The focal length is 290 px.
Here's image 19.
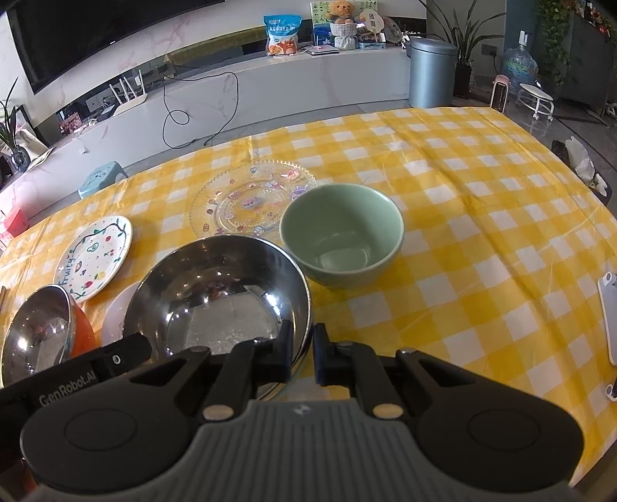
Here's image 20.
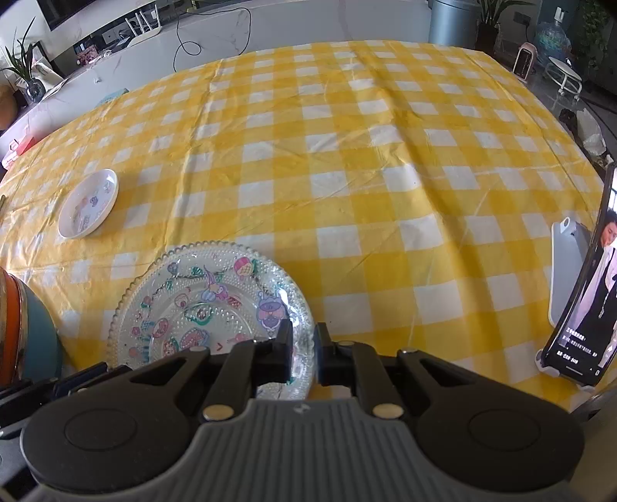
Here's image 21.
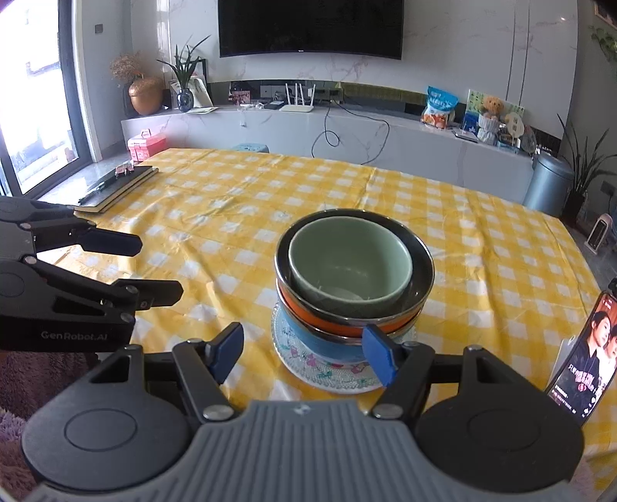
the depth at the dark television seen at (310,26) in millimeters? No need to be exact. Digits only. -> 1317
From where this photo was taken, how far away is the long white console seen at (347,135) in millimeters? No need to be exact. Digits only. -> 1552
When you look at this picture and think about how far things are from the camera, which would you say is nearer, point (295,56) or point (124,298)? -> point (124,298)
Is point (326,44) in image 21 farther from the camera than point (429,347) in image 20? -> yep
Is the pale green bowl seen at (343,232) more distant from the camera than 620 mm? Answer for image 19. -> nope
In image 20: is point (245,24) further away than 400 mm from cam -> yep
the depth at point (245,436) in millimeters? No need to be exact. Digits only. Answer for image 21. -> 48
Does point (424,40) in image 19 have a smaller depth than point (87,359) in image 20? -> nope
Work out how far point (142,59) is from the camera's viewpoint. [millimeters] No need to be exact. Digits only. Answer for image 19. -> 1101
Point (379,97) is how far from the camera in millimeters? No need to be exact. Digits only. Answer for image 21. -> 1573
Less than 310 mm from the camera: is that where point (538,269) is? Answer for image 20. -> yep
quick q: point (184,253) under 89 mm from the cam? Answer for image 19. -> nope
